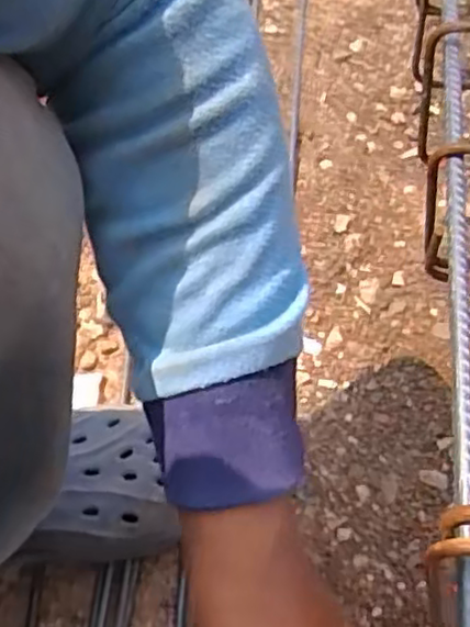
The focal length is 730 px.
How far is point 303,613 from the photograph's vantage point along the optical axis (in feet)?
0.788

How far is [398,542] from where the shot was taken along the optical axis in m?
0.489

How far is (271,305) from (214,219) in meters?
0.035

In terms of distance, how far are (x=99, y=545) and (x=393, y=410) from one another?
0.749 ft

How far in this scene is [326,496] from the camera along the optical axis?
0.513 meters

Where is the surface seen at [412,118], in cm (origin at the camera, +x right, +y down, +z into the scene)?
(16.8, -18.4, 68.4)

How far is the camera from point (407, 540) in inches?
19.26

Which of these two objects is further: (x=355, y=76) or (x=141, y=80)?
(x=355, y=76)

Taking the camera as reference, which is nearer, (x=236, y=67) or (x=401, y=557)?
(x=236, y=67)

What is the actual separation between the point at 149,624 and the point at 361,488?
170 mm

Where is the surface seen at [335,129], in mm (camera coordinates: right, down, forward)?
(96, -174, 692)

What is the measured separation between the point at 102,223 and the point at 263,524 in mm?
113

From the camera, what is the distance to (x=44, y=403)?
0.293 meters

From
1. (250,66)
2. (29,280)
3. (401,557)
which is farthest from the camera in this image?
(401,557)

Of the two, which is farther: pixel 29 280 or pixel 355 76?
pixel 355 76

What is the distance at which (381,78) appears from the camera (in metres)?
0.711

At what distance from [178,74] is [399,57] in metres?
0.562

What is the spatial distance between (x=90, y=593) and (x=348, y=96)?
1.630ft

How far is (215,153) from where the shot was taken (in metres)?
0.231

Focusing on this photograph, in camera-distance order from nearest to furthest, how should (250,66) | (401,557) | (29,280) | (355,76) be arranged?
(29,280) → (250,66) → (401,557) → (355,76)

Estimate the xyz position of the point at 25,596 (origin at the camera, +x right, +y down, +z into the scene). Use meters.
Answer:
(-0.142, 0.195, 0.521)

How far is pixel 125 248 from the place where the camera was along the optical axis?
250 mm

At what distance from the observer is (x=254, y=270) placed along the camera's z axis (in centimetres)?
24.2
